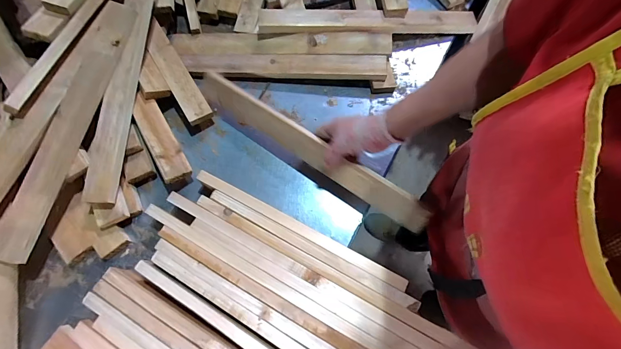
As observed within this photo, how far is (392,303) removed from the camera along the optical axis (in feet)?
1.47

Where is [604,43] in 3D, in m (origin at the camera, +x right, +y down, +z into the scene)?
(0.173, -0.078, 0.173)

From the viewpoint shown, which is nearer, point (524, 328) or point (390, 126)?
point (524, 328)

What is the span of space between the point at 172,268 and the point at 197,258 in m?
0.04

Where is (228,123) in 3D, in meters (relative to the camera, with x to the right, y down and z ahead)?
(-0.179, -0.112, 0.640)

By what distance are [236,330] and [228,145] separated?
351 mm

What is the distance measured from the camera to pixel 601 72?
0.17 metres

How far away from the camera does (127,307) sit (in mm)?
457

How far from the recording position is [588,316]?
6.47 inches

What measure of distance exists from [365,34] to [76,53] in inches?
23.58

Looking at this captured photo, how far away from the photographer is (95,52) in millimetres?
555

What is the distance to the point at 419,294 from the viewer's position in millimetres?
1214

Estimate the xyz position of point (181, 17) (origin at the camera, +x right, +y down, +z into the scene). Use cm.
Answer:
(-32.9, -40.2, 75.2)

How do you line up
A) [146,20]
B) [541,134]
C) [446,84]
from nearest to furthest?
[541,134] < [446,84] < [146,20]

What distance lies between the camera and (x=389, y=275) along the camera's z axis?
464 mm

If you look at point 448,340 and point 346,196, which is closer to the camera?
point 448,340

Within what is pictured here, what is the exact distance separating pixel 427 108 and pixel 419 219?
0.18 m

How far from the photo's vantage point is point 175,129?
0.64 meters

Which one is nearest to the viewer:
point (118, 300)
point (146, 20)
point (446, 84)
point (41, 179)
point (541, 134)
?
point (541, 134)

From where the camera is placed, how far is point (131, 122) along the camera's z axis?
0.57 m

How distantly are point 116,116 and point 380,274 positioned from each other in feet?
1.84

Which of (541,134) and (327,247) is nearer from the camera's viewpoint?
(541,134)

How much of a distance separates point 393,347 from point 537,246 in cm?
31.3
